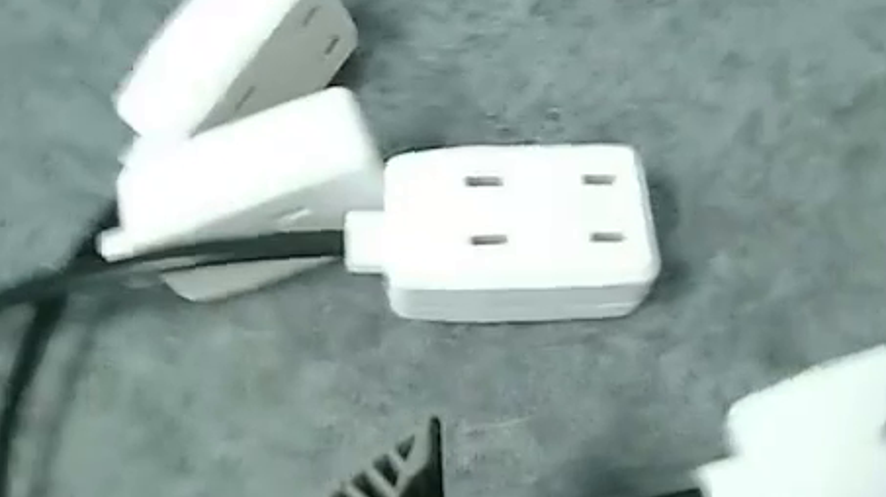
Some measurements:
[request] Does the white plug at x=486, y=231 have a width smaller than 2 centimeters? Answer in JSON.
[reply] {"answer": false}
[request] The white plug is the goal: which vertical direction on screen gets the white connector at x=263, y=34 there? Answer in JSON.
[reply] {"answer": "down"}
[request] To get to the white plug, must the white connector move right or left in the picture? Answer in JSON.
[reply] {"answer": "right"}
